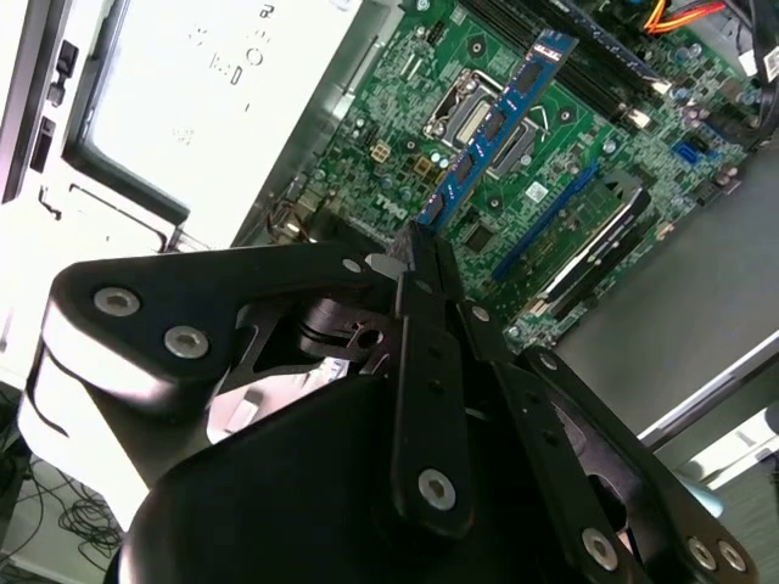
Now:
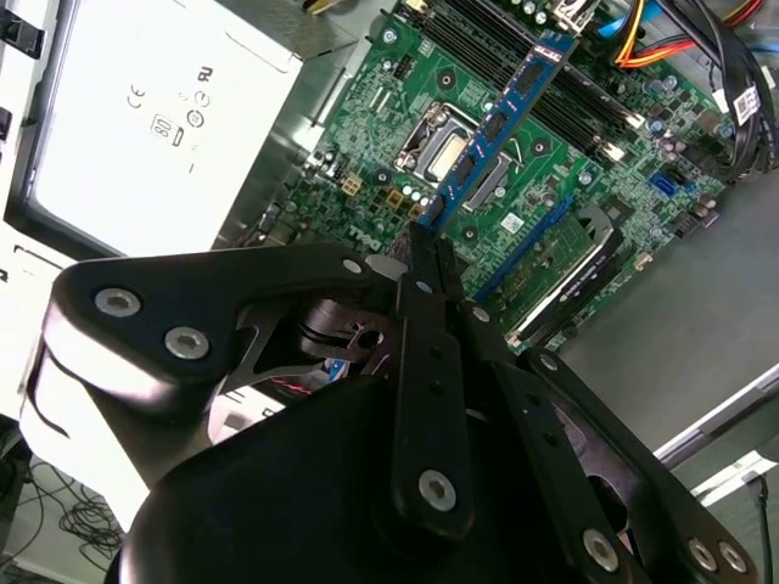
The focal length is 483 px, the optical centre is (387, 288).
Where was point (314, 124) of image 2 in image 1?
[345, 93]
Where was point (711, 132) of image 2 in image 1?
[733, 100]
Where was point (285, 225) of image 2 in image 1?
[313, 193]
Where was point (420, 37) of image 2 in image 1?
[453, 4]
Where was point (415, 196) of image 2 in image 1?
[443, 163]
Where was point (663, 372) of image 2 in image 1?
[689, 331]
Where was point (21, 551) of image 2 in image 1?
[18, 550]
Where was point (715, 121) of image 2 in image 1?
[737, 89]
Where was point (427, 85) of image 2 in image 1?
[458, 53]
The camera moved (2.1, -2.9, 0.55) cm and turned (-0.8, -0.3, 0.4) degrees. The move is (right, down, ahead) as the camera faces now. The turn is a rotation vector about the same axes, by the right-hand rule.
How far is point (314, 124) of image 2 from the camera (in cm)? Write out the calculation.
Same point in image 1: (345, 93)
Lens distortion: small
Corrected for the turn = (345, 93) rotated by (0.8, 0.3, -0.4) degrees = (346, 85)
Shift in y = 85 - 124 = -39 px
Pixels from centre = 85 - 288 = -203 px
Depth = (focal length * move down - pixels from centre * move ahead) / shift = (483 * (-2.9) - (-203) * 0.55) / (-39) = (-1400.7 - (-111.65)) / (-39) = -1289.05 / (-39) = 33.1 cm
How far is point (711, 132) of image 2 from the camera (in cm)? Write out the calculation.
Same point in image 1: (733, 100)
Lens distortion: small
Corrected for the turn = (733, 100) rotated by (0.8, 0.3, -0.4) degrees = (737, 89)
Shift in y = 89 - 132 = -43 px
Pixels from centre = 89 - 288 = -199 px
Depth = (focal length * move down - pixels from centre * move ahead) / shift = (483 * (-2.9) - (-199) * 0.55) / (-43) = (-1400.7 - (-109.45)) / (-43) = -1291.25 / (-43) = 30.0 cm
